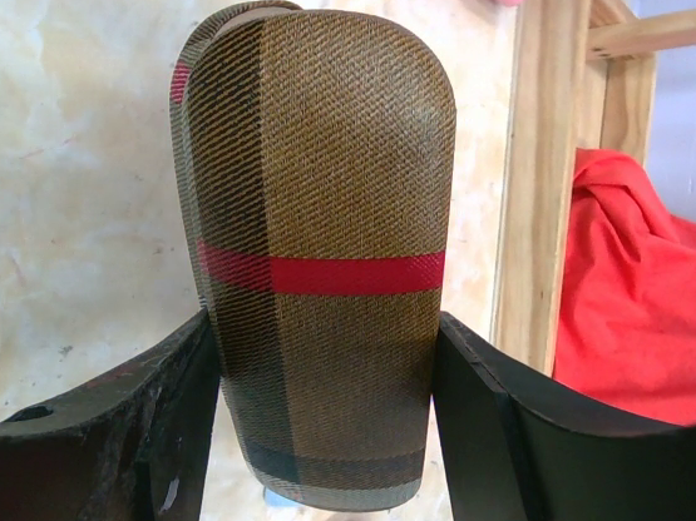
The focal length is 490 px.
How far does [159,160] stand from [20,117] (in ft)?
0.164

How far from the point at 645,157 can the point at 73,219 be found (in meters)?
0.564

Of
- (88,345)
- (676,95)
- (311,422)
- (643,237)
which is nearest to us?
(311,422)

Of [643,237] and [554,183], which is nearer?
[554,183]

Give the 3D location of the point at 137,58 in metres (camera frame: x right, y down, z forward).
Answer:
(-0.081, -0.078, 0.186)

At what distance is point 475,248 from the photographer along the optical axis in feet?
1.292

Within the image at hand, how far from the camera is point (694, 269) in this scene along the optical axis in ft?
1.469

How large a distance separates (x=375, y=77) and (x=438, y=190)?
2.7cm

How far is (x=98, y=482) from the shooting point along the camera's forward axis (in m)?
0.067

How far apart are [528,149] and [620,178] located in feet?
0.341

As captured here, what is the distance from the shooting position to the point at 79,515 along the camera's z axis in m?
0.063

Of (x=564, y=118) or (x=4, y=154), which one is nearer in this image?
(x=4, y=154)

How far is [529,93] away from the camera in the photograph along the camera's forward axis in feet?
1.292

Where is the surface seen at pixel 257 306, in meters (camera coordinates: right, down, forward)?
(-0.021, 0.011, 0.115)

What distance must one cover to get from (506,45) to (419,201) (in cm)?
34.8

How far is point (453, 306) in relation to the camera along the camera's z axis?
37.9cm

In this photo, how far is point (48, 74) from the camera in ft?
0.542

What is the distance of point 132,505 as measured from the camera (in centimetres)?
7.8

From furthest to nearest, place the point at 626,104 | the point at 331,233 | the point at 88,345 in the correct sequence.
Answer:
1. the point at 626,104
2. the point at 88,345
3. the point at 331,233

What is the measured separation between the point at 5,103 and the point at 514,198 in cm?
35.5

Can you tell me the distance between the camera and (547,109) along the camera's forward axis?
1.264 feet

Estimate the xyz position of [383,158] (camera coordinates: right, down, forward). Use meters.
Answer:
(0.007, -0.020, 0.096)
